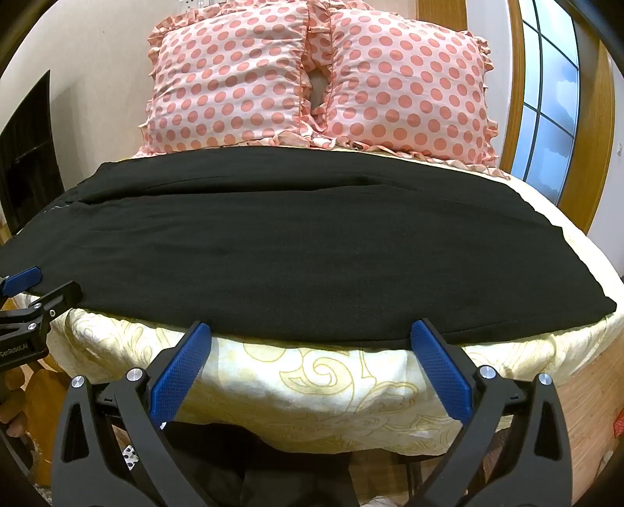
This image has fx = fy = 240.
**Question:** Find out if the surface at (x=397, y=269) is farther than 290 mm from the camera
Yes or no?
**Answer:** no

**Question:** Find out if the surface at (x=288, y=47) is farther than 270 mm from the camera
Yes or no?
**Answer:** yes

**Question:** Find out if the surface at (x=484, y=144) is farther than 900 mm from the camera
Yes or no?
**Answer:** no

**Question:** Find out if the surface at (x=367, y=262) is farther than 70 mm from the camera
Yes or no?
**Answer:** yes

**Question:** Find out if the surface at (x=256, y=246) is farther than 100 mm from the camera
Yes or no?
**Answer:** yes

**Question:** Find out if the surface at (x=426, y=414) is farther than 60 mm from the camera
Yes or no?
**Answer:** yes

